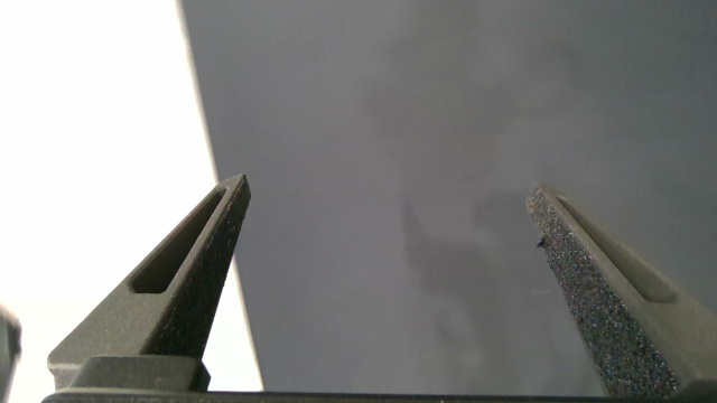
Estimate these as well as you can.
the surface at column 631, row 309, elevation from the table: 0.239 m
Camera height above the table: 0.328 m
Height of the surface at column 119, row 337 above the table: 0.283 m
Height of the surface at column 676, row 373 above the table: 0.250 m
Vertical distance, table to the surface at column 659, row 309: 0.237 m
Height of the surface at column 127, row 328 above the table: 0.281 m
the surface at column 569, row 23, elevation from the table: 0.000 m
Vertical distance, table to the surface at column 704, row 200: 0.000 m
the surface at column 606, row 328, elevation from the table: 0.232 m
